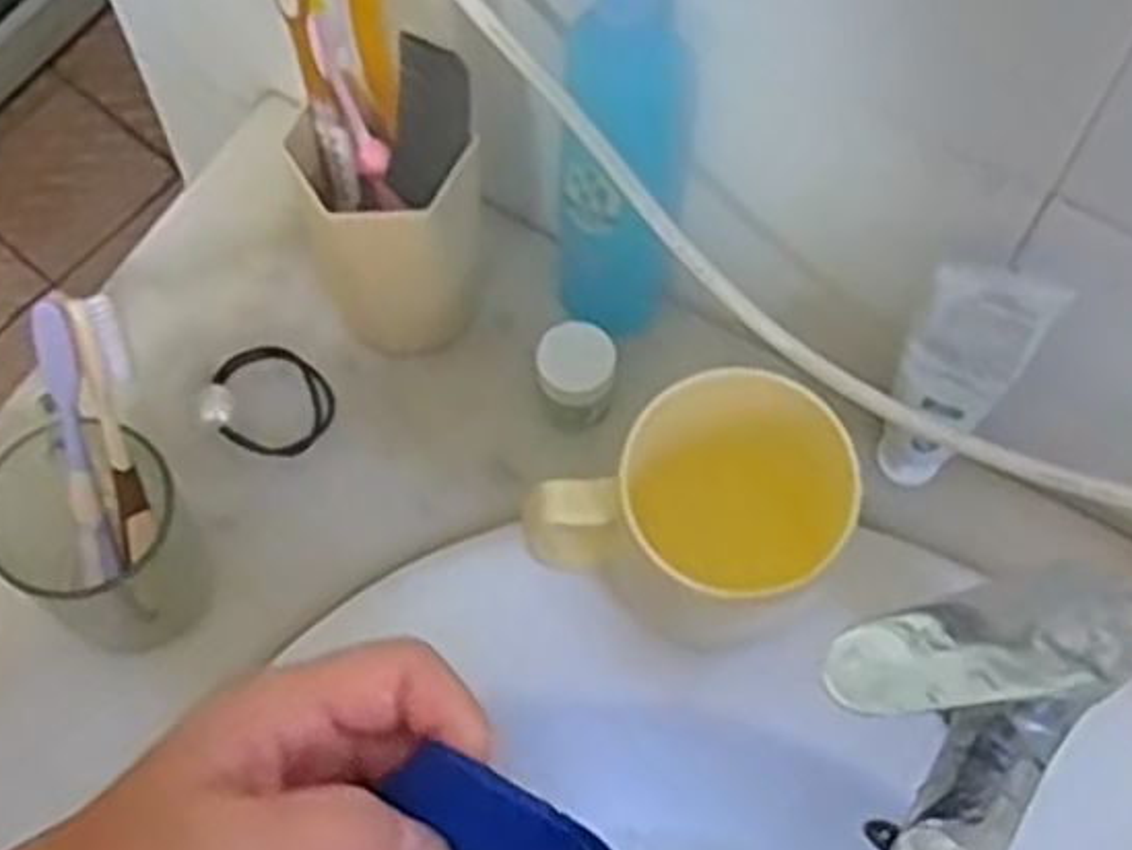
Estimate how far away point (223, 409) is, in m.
0.611
